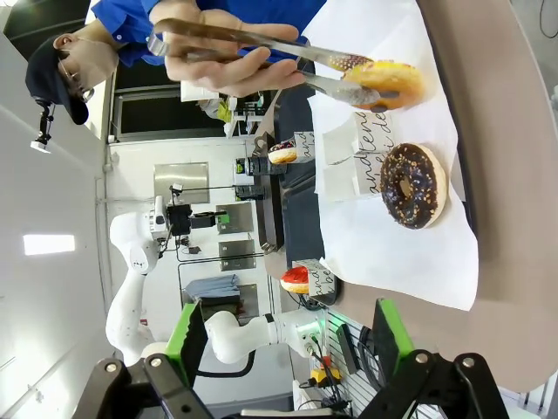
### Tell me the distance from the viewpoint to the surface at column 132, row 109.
3.6 metres

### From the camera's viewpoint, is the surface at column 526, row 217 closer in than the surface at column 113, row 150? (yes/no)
yes

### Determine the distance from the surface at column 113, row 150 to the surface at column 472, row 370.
3.6 metres

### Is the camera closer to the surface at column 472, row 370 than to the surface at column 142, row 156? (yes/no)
yes

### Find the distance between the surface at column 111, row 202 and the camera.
3.1 metres

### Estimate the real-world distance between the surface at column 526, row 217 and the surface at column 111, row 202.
3.5 metres

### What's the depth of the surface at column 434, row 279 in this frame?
0.3 metres

